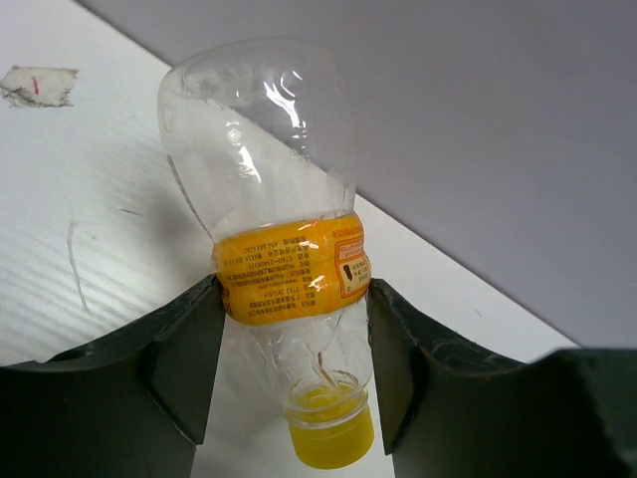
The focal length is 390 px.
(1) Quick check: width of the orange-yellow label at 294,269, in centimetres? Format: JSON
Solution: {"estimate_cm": 2.8}
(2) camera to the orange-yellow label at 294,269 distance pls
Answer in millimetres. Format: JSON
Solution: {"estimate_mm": 114}
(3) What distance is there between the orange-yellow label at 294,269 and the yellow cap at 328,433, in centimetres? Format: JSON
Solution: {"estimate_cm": 6.3}
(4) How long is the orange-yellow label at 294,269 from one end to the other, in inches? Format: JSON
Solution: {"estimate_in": 1.9}
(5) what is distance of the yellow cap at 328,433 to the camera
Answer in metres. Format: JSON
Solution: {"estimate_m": 0.134}
